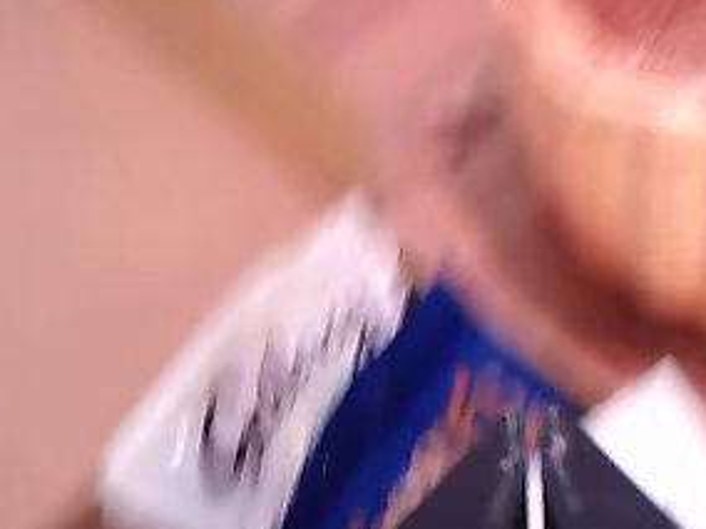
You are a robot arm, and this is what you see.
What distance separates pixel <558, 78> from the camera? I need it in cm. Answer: 35.2 centimetres from the camera.
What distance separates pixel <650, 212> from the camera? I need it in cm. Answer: 34.5 centimetres from the camera.
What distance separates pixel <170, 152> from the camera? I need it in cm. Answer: 40.2 centimetres from the camera.
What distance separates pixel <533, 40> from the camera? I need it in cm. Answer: 36.4 centimetres from the camera.
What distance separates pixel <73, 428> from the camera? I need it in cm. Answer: 36.4 centimetres from the camera.
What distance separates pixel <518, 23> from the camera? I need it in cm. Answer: 37.0 centimetres from the camera.
